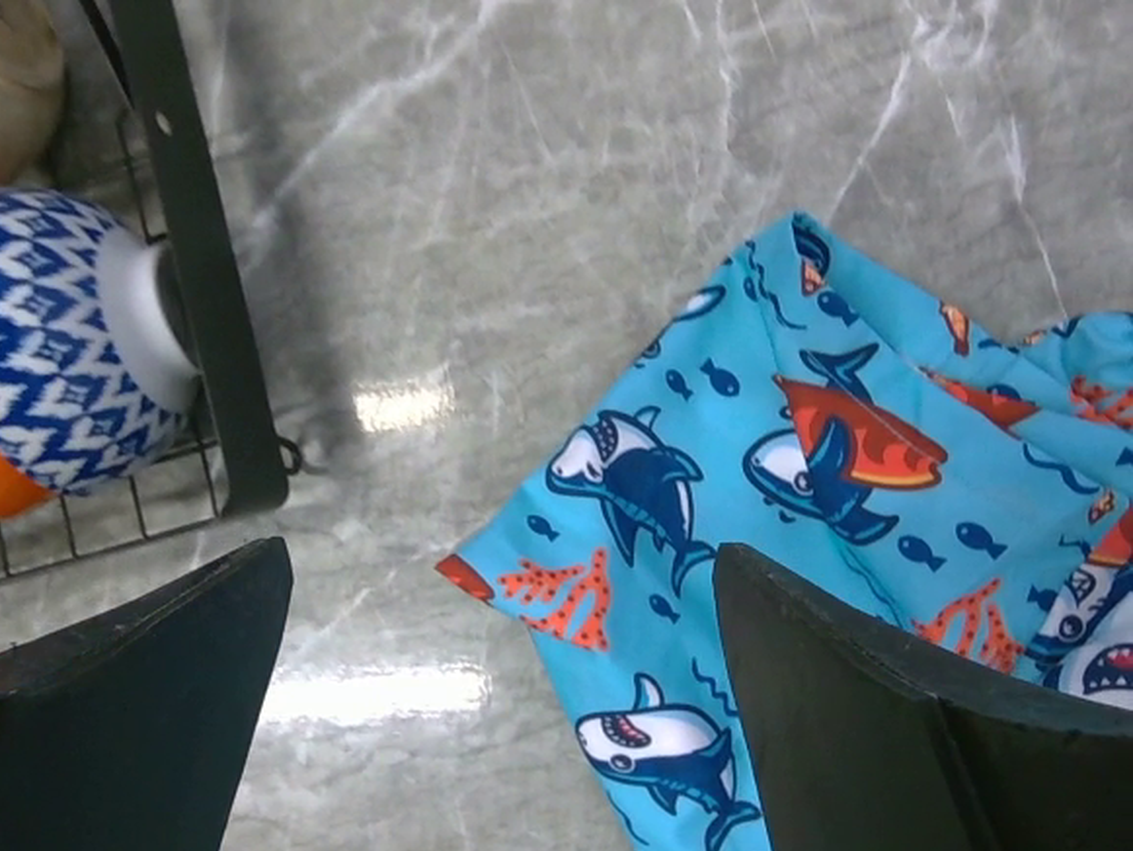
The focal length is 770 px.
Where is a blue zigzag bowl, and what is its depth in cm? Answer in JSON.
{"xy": [61, 352], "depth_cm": 24.4}
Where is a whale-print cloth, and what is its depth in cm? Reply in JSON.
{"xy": [823, 418], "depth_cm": 27.2}
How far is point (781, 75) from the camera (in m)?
0.306
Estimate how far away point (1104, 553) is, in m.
0.249
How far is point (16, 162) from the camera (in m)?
0.304
